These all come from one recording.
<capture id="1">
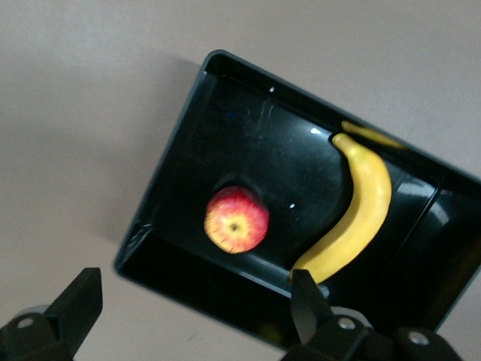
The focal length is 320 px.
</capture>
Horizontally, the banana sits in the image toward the right.
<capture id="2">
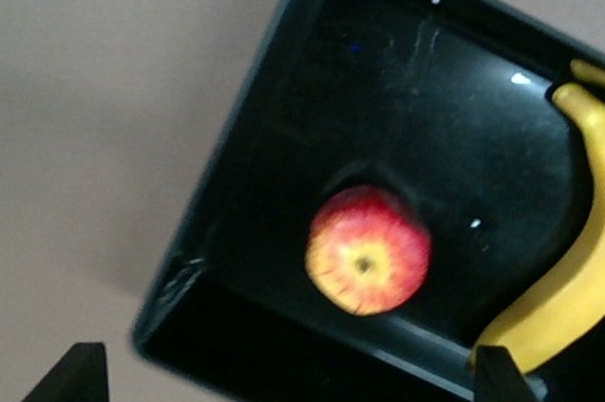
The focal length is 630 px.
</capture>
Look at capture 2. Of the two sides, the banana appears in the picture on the right.
